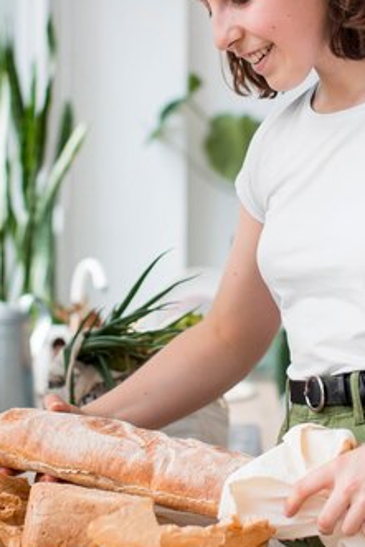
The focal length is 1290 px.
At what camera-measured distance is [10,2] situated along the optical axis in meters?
3.89

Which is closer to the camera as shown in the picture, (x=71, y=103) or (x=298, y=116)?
(x=298, y=116)

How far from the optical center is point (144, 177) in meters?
4.57

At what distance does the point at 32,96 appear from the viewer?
3503mm

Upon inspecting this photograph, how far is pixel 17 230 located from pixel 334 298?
238cm

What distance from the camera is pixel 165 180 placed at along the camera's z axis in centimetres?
458

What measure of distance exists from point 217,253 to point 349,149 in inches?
128

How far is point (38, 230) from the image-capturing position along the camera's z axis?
3.91 meters

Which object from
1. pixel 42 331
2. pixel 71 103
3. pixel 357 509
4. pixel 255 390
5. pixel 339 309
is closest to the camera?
pixel 357 509

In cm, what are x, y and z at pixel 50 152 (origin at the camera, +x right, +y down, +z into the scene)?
(-45, -41, 442)

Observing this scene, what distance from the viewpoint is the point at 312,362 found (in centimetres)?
140

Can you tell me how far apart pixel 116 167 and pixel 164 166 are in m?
0.17

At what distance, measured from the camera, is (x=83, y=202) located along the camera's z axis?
4545 mm

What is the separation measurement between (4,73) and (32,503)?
8.46ft

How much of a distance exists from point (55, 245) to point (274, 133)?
2.85 metres

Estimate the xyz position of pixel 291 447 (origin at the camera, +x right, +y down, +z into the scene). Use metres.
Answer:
(0.10, 0.15, 1.16)

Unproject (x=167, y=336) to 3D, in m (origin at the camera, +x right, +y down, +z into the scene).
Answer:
(-0.02, 0.10, 2.02)

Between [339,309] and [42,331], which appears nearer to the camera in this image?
[339,309]

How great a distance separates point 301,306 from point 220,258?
326 cm

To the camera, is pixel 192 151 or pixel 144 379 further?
pixel 192 151

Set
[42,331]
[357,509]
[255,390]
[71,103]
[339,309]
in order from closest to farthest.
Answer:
1. [357,509]
2. [339,309]
3. [42,331]
4. [255,390]
5. [71,103]

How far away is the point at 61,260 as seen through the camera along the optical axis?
4.51m

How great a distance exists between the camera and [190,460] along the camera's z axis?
1.25m
